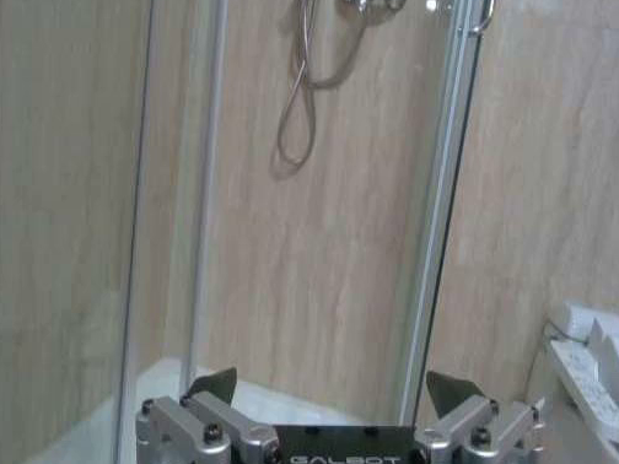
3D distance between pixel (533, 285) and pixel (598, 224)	0.23 m.
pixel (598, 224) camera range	1.22 m.
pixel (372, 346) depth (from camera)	1.33 m.
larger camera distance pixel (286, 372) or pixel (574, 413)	Pixel (286, 372).
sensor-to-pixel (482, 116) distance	1.25 m.
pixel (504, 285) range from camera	1.27 m.
